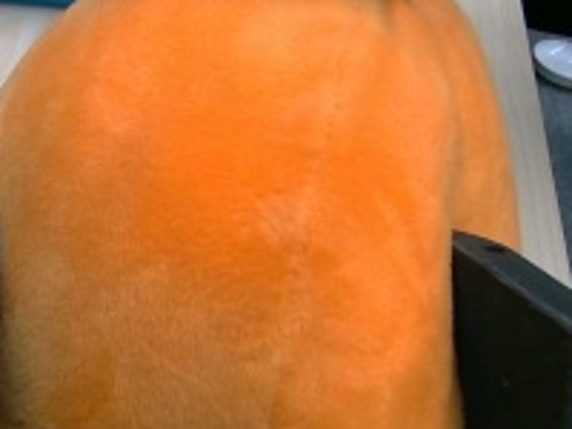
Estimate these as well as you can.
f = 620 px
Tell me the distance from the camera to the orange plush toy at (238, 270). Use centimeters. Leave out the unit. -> 7.1
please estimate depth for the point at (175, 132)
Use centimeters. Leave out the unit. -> 7.5
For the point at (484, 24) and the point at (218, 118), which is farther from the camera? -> point at (484, 24)
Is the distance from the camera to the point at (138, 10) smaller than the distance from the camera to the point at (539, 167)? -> yes
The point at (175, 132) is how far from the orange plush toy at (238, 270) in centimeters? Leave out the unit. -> 1.9
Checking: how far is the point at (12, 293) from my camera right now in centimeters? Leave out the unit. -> 7.5
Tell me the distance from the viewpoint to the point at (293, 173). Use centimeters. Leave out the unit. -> 7.5
